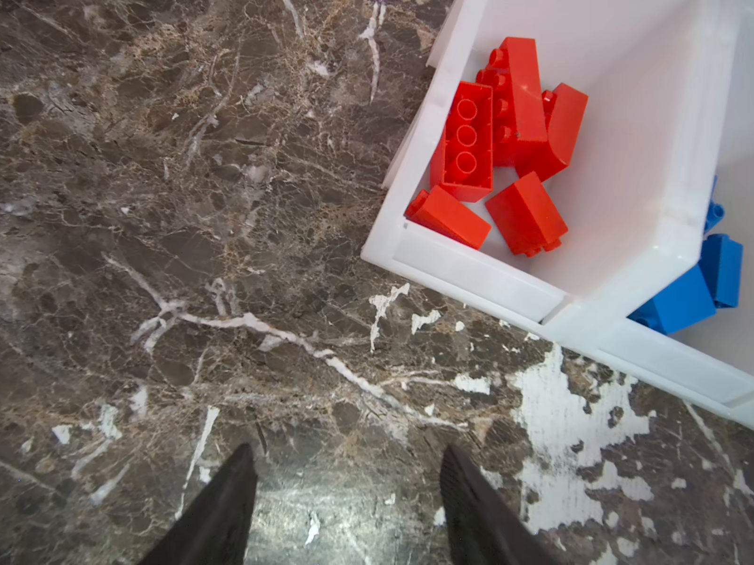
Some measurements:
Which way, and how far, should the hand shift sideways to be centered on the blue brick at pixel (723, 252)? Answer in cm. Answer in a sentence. The horizontal offset in the image from the tool tip to the blue brick at pixel (723, 252) is 23.1 cm right.
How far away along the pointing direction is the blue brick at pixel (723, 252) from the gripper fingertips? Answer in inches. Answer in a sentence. Projected onto the approach axis, the distance from the fingertips to the blue brick at pixel (723, 252) comes to 4.5 in.
